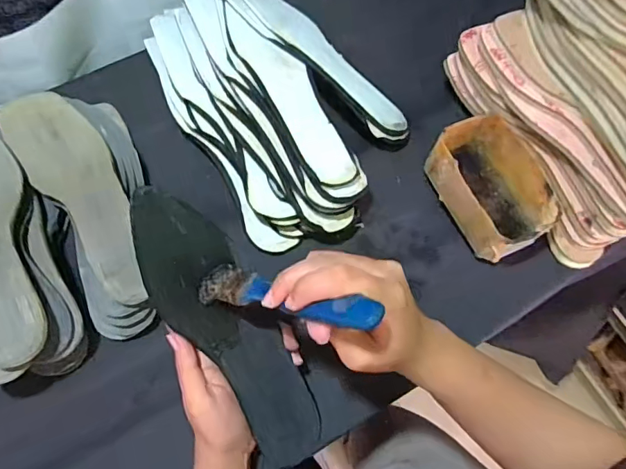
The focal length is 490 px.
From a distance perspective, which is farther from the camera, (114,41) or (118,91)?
(114,41)

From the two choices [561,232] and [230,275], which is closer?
[230,275]

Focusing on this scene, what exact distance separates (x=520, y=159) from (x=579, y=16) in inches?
4.96

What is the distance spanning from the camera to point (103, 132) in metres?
0.489

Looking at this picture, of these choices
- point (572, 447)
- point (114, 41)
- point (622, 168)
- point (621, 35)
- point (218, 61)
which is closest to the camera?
point (572, 447)

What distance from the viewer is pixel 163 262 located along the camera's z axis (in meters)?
0.351

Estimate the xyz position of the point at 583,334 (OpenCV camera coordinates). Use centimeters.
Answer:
(51.1, 19.1, 95.3)

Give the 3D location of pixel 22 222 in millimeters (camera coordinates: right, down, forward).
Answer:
(-266, -11, 438)

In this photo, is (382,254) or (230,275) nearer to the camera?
(230,275)

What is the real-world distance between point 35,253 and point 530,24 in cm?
50.5

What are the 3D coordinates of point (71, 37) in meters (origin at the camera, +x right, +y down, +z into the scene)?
(-0.351, -0.285, 0.705)

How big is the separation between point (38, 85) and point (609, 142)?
706mm

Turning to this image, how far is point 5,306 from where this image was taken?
1.233 ft

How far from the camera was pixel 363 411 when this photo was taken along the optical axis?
17.30 inches

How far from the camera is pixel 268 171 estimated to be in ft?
1.557

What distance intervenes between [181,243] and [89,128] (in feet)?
0.691

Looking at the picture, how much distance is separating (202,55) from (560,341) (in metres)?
0.891

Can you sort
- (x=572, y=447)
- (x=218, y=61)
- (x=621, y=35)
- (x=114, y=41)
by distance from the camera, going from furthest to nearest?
(x=114, y=41) → (x=218, y=61) → (x=621, y=35) → (x=572, y=447)

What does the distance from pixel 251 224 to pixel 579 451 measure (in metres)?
0.326

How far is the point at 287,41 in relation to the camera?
0.530 m

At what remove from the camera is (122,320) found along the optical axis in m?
0.423

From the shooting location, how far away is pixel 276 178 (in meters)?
0.470

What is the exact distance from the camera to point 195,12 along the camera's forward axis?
509 mm
